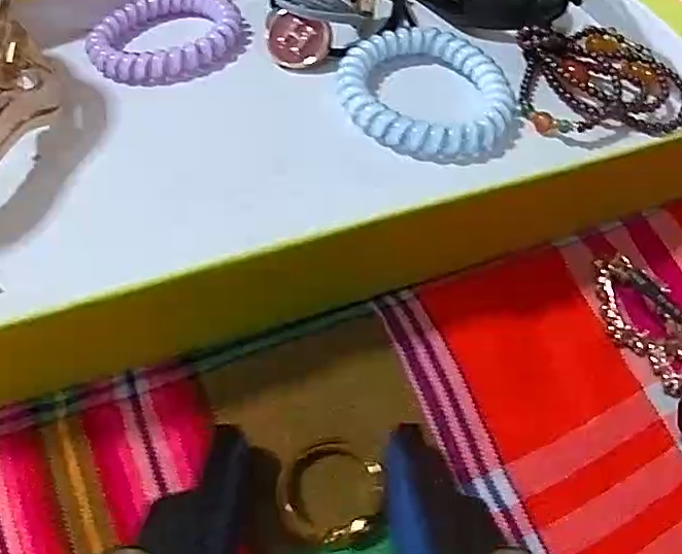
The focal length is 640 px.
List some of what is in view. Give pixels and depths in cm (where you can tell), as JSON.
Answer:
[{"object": "gold ring", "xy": [329, 494]}, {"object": "rose-gold chain hair clip", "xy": [663, 318]}, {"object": "yellow-green tray", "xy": [219, 293], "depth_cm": 11.9}]

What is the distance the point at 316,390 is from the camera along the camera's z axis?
132 millimetres

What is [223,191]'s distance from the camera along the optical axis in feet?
0.534

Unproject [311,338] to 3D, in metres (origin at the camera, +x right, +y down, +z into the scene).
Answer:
(-0.006, 0.013, 0.138)

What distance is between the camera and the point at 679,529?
0.116m

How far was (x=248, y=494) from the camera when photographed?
4.66 inches

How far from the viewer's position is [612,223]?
16.4cm

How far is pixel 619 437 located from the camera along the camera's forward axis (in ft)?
0.424

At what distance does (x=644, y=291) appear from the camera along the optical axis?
0.500 feet

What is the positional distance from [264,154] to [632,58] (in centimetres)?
13.3

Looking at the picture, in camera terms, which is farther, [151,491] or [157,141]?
[157,141]

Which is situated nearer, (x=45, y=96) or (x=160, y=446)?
(x=160, y=446)

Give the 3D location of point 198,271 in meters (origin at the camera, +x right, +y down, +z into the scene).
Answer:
(-0.025, -0.001, 0.111)

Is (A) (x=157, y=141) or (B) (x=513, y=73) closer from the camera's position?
(A) (x=157, y=141)

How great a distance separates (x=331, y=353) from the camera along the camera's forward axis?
0.448 feet

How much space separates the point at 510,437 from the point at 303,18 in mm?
139

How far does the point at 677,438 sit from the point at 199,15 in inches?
8.03

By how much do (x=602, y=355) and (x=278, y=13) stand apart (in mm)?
140
